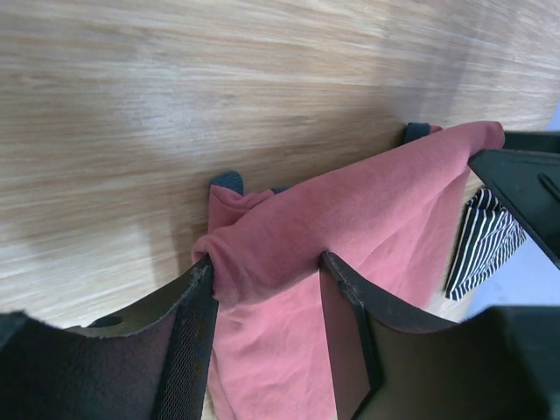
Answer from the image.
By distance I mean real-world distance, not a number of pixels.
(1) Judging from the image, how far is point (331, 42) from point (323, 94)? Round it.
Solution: 3 centimeters.
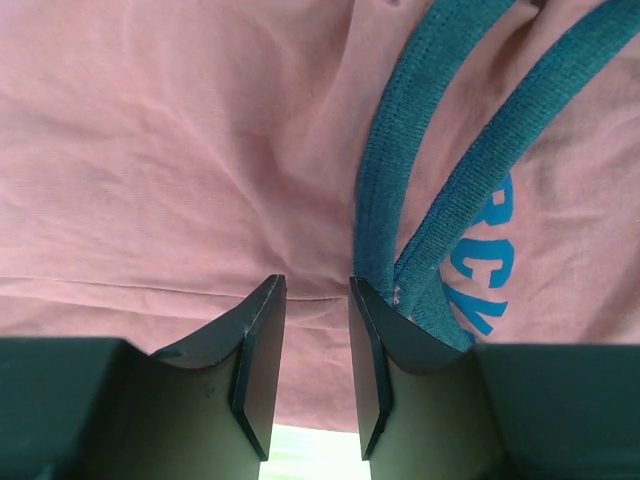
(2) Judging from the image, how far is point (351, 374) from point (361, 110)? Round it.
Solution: 12 centimeters.
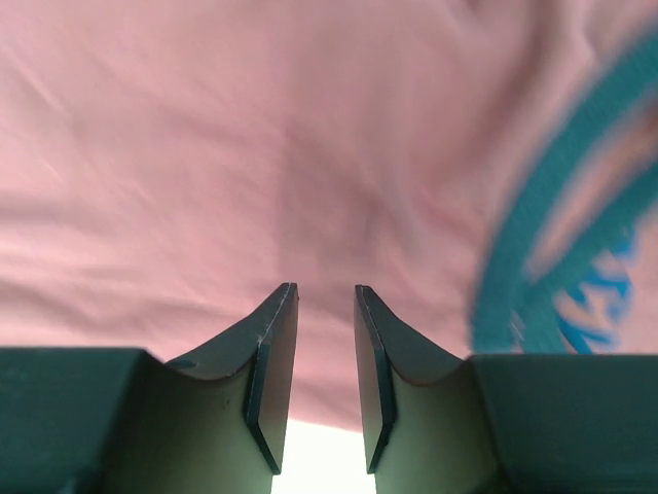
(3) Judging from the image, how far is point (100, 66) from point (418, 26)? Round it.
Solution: 13 centimeters.
